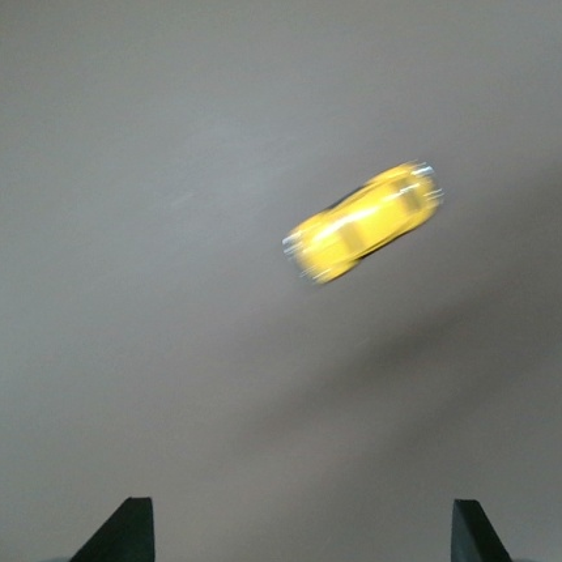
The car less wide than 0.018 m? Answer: no
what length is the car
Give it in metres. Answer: It's about 0.124 m long.
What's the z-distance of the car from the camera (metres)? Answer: The car sits about 0.365 m away.
